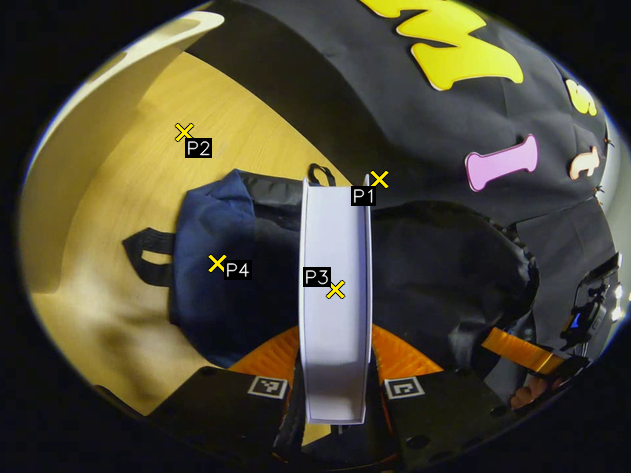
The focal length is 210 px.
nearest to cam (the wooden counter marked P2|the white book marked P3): The white book
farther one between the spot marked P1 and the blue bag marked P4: The spot marked P1
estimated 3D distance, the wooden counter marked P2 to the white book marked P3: 30.3 cm
